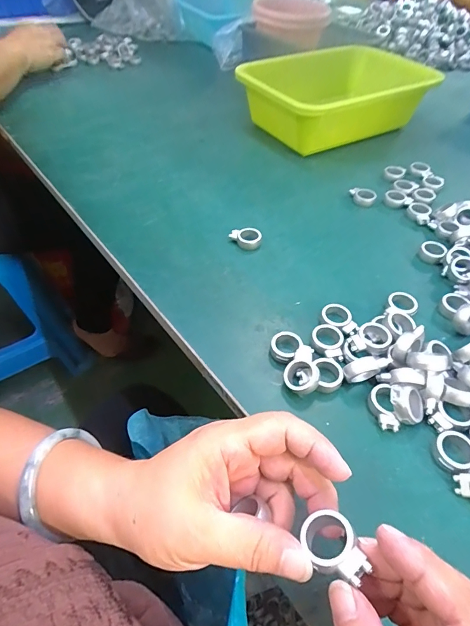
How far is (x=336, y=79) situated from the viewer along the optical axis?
66.2 centimetres

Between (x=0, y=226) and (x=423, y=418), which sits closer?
(x=423, y=418)

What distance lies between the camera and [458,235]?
394mm

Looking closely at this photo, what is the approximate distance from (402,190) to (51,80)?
659 mm

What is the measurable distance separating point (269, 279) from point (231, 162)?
250mm

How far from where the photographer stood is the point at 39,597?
0.549ft

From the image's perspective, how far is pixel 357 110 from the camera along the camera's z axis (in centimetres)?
49.4

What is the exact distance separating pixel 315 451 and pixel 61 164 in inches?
19.60

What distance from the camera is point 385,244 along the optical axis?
408 mm

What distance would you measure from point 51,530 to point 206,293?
0.694 ft

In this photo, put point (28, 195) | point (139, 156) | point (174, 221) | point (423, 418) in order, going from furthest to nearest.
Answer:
point (28, 195) > point (139, 156) > point (174, 221) > point (423, 418)

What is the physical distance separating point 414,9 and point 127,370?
115.1cm

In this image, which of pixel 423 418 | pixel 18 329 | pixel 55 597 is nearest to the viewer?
pixel 55 597

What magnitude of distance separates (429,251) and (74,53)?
766mm

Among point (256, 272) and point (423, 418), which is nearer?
point (423, 418)

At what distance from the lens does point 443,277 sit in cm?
37.1

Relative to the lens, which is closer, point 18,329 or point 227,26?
point 227,26

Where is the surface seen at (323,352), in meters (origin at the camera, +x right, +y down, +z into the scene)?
(0.071, 0.031, 0.302)

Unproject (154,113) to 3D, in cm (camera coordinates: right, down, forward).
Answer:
(-13.4, -33.0, 62.2)

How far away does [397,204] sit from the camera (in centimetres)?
45.6

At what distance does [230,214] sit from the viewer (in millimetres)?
448

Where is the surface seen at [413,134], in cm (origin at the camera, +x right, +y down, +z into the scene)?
(28.3, -28.4, 59.7)

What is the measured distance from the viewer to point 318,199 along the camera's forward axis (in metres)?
0.47
